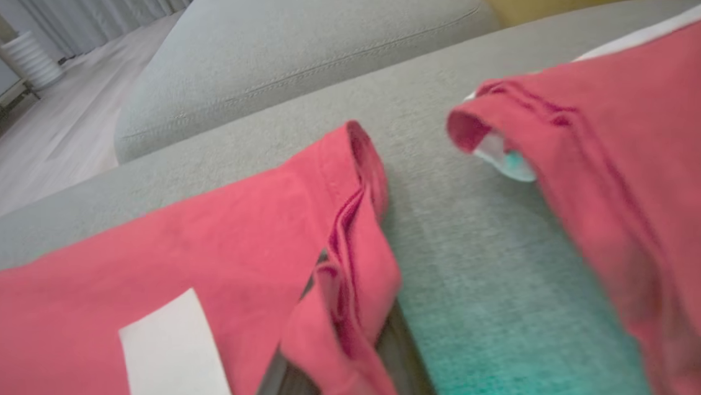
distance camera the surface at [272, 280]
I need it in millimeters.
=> 103 mm
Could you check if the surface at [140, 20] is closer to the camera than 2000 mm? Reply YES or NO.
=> NO
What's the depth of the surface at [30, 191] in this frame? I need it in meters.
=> 1.166 m
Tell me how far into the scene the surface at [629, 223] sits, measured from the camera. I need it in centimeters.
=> 6.7 cm
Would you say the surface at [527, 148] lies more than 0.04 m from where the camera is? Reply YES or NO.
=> YES
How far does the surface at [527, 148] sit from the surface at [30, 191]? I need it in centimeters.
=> 172.3 cm
